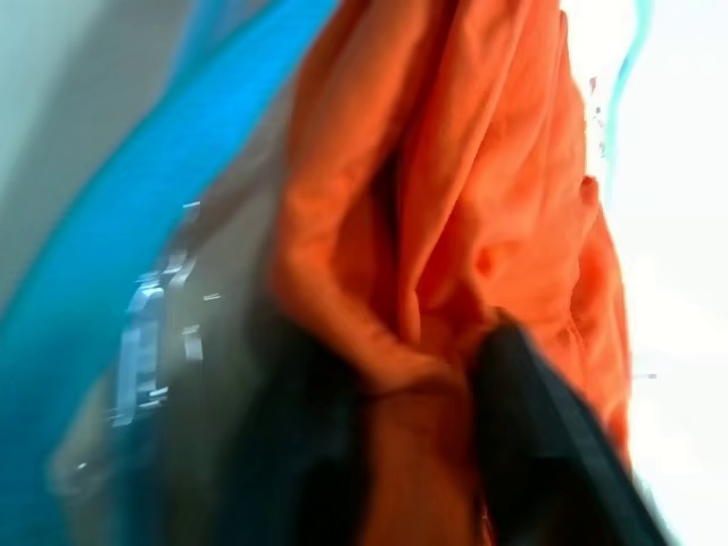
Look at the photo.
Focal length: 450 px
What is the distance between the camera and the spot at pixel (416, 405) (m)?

0.071 meters

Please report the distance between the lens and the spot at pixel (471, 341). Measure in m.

0.078 meters

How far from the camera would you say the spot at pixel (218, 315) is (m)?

0.080 meters

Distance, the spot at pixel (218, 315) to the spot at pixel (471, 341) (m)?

0.045 meters

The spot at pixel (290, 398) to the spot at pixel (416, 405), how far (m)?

0.022 meters

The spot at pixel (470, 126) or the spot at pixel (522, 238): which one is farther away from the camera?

the spot at pixel (522, 238)

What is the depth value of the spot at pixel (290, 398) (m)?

0.061 meters

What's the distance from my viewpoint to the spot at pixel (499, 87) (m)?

0.076 meters

